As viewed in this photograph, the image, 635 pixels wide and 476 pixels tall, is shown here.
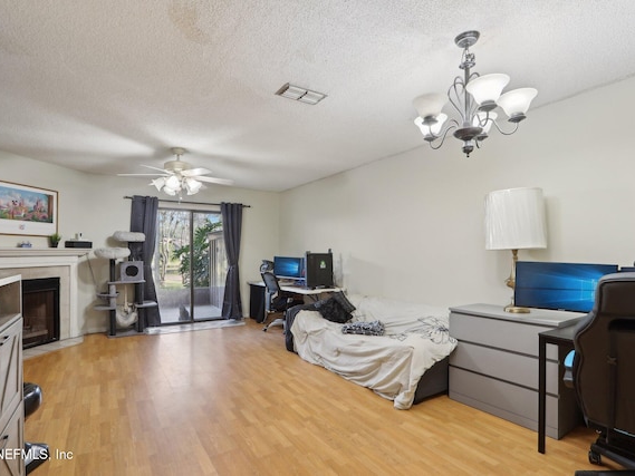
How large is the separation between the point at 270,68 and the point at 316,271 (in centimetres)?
327

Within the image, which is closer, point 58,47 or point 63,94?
point 58,47

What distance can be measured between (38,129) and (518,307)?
4.71m

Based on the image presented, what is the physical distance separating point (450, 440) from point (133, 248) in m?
5.10

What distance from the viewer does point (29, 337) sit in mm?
4249

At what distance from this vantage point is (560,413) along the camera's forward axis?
231cm

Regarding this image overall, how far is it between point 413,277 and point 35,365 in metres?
4.39

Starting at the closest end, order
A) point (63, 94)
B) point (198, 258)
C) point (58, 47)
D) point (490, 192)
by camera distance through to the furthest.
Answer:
point (58, 47) → point (63, 94) → point (490, 192) → point (198, 258)

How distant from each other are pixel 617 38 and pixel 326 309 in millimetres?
3519

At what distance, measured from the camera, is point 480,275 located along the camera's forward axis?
3330 mm

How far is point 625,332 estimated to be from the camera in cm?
153

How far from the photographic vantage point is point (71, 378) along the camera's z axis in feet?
10.6

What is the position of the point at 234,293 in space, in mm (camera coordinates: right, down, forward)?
(-1559, 1049, 6221)

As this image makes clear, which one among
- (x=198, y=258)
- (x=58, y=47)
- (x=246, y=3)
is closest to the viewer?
(x=246, y=3)

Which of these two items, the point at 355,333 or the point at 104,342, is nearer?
the point at 355,333

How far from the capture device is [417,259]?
3.97 m

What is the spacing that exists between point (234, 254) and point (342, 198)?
2410 mm

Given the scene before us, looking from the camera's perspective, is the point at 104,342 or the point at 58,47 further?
the point at 104,342

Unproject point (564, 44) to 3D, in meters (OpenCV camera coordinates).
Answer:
(1.45, -1.15, 2.02)

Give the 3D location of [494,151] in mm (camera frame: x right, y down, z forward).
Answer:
(1684, -829, 3235)

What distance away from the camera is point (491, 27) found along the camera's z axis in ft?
6.03

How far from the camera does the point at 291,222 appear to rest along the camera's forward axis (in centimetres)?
655

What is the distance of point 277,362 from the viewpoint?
12.5ft
